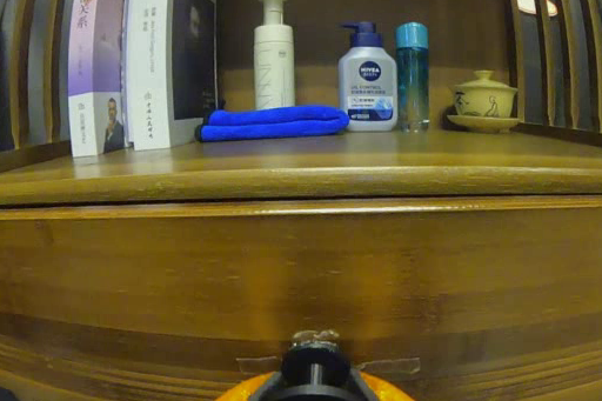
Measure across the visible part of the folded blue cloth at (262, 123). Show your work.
Actual size ~ 13.3 cm
Edges: (203, 126), (348, 119)
Size in pixels = sqrt((348 - 203)**2 + (126 - 119)**2) = 145 px
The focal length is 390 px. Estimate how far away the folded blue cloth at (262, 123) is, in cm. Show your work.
Distance = focal length * actual size / size in pixels = 390 * 13.3 / 145 = 35.8 cm
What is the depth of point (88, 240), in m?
0.151
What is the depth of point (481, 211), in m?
0.145
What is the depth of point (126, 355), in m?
0.172
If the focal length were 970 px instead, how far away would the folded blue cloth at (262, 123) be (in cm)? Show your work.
Distance = focal length * actual size / size in pixels = 970 * 13.3 / 145 = 89.0 cm
